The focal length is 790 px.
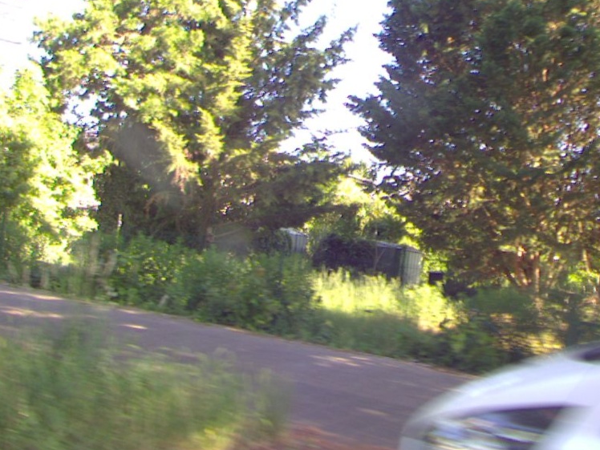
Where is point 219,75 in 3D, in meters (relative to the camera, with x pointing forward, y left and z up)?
(18.30, 1.84, 3.29)

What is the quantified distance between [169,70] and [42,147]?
5.62 m

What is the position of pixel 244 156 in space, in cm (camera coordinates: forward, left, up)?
(1865, 130, 154)

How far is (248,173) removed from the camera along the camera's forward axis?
68.9ft

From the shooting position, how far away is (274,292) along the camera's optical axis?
39.4ft

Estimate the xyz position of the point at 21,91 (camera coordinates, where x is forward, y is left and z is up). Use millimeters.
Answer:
(19100, 6602, 3046)

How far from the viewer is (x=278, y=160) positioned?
20794mm

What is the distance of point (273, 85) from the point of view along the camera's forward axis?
21.1 m

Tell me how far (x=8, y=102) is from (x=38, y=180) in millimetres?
2849

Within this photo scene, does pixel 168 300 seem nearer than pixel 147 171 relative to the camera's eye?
Yes

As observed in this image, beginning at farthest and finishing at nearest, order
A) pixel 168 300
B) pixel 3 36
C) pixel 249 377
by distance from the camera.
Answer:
1. pixel 168 300
2. pixel 249 377
3. pixel 3 36

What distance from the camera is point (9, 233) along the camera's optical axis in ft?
52.6

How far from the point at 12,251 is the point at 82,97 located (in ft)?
23.3

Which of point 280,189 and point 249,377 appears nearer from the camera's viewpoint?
point 249,377

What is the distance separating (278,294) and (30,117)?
10.5 m

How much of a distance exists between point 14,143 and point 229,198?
5302 mm

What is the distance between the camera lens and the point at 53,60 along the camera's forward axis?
22580mm

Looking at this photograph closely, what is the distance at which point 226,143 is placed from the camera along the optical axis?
1963cm

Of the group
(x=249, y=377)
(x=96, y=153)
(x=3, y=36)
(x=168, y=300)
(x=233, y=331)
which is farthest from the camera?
(x=96, y=153)

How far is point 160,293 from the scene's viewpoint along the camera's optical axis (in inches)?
538

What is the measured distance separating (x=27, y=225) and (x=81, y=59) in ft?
18.4

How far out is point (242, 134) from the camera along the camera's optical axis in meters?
22.3

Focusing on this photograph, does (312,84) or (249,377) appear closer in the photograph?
(249,377)
